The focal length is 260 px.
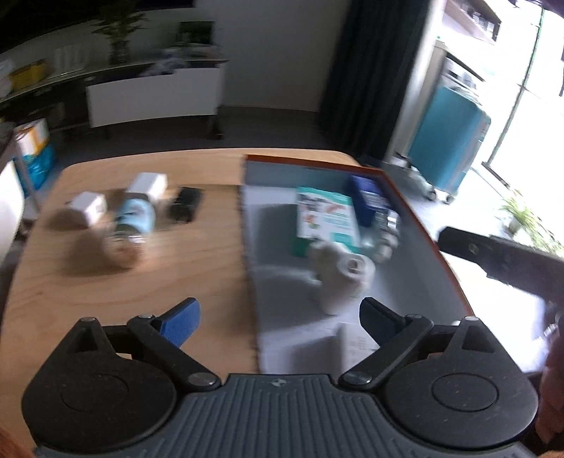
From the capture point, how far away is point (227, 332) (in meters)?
0.214

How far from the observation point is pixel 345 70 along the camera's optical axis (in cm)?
121.0

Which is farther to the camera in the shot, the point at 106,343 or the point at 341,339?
the point at 341,339

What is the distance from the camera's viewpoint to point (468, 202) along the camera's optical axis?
1.383 metres

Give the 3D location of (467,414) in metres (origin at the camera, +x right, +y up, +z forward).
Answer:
(0.042, -0.039, 0.038)

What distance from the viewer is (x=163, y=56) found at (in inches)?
35.27

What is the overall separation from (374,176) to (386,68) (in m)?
0.973

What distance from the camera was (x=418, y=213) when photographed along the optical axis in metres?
1.124

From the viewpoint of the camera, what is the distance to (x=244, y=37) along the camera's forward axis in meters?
1.122

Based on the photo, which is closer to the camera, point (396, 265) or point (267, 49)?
point (396, 265)

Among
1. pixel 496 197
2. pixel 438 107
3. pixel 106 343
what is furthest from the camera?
pixel 496 197

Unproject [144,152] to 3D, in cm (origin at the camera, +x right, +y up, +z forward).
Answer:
(-63.9, 41.5, 105.8)

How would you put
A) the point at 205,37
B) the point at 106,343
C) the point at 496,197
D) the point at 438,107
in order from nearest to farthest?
the point at 106,343 < the point at 205,37 < the point at 438,107 < the point at 496,197

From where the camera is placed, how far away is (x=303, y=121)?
5.207 ft

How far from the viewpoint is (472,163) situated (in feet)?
3.476

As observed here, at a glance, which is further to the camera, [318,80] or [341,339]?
[318,80]

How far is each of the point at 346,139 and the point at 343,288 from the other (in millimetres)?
1284

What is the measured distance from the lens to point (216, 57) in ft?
3.270

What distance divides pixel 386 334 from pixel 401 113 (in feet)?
4.305

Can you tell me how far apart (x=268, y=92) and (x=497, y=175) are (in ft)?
7.155

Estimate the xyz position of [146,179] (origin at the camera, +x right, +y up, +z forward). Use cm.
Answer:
(-17.4, 7.9, 30.1)

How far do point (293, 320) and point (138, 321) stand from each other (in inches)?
6.49

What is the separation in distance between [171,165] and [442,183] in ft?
4.272
